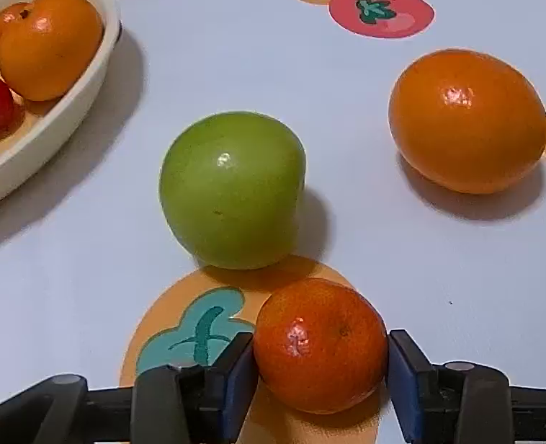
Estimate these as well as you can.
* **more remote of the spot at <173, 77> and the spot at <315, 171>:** the spot at <173, 77>
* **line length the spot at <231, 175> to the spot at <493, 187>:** 9 centimeters
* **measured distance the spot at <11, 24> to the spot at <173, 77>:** 9 centimeters
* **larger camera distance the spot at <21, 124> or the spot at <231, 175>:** the spot at <21, 124>
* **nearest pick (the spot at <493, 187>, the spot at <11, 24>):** the spot at <493, 187>
